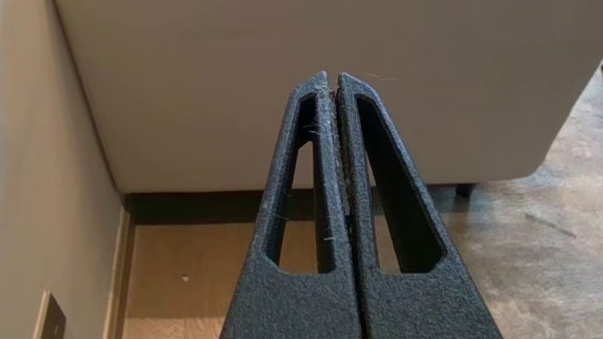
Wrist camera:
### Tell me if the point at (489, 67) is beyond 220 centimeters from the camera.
No

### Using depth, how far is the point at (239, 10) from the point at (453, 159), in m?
Approx. 0.539 meters

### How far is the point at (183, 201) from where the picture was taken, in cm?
Approx. 130.7 centimeters

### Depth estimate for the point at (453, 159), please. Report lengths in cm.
Approx. 113.0 centimeters

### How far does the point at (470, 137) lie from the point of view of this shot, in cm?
Approx. 108.2 centimeters

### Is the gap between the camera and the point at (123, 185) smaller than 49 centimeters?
No

